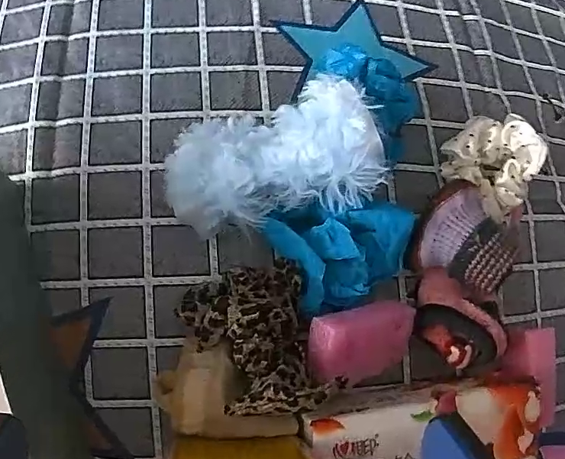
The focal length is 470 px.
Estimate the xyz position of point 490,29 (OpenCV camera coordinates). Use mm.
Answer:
(220, -211, 425)

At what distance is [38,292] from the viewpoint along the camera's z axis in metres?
0.300

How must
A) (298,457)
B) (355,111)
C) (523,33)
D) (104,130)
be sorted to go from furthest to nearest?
1. (523,33)
2. (104,130)
3. (355,111)
4. (298,457)

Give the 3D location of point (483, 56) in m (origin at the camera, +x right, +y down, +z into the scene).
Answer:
(0.202, -0.174, 0.415)

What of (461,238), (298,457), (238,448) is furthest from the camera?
(461,238)

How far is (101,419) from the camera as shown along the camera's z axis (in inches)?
11.62

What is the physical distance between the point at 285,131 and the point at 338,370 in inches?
5.72

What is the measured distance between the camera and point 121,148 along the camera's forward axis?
34.2cm

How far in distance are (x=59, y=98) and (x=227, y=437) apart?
0.953 ft

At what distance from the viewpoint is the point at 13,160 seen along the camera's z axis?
1.074 ft

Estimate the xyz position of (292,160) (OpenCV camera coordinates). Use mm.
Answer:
(7, -42, 279)

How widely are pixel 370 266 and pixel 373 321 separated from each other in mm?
40

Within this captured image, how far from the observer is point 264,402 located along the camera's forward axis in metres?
0.237

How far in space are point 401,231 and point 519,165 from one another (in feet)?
0.374

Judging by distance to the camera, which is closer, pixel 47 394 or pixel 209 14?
pixel 47 394

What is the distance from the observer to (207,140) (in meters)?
0.294

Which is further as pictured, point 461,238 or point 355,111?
point 461,238

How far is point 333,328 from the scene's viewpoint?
0.878 feet

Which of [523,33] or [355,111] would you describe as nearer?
[355,111]

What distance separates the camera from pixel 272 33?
15.16 inches

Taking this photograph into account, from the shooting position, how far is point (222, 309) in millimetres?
272

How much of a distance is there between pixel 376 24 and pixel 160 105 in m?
0.210

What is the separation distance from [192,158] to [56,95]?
0.155 m
